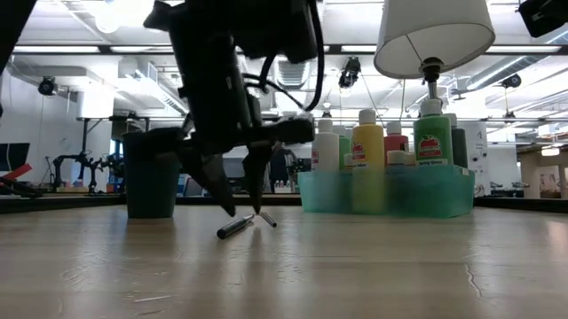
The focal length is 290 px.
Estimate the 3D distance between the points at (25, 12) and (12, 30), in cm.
2.8
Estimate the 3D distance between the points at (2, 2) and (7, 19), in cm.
2.0
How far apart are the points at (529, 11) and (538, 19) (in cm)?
1.8
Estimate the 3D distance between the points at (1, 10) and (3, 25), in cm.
1.7
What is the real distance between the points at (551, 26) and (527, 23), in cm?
3.1
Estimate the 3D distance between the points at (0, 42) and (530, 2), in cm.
75.7
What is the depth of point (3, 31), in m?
0.362
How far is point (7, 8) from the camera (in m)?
0.355
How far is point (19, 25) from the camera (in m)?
0.372
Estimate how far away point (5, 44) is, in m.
0.369
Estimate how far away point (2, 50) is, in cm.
36.9
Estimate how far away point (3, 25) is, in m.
0.359
